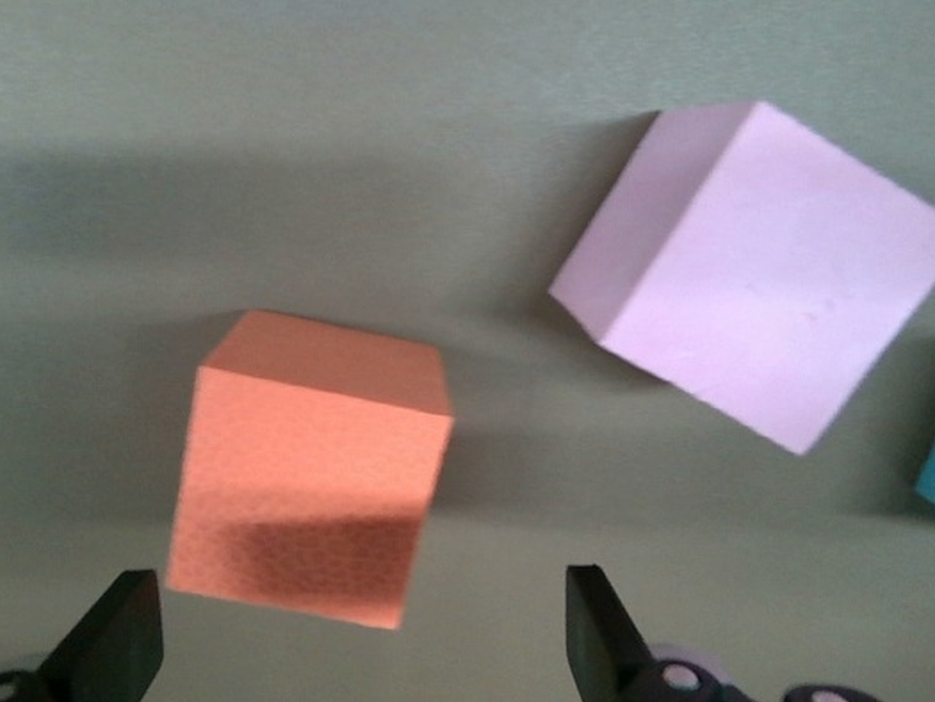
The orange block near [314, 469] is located 3.0 centimeters from the end effector's fingertips.
